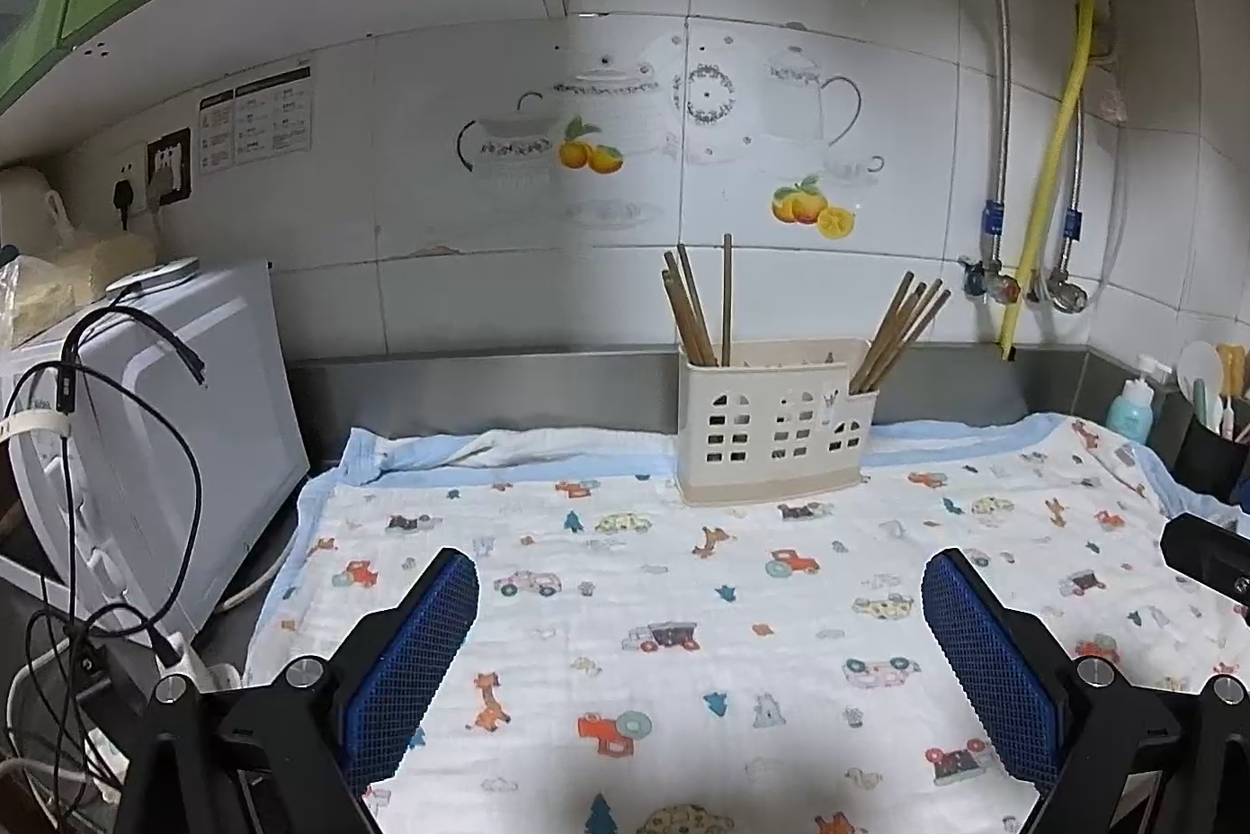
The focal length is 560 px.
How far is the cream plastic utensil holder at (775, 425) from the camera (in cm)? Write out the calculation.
Actual size ~ 15.5 cm
Opposite edges: (773, 341), (779, 499)
Size in pixels = sqrt((779 - 773)**2 + (499 - 341)**2) = 158 px
Distance from the camera = focal length * actual size / size in pixels = 560 * 15.5 / 158 = 54.9 cm
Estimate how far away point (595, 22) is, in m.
0.456
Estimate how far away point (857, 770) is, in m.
0.266
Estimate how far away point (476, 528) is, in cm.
46.3
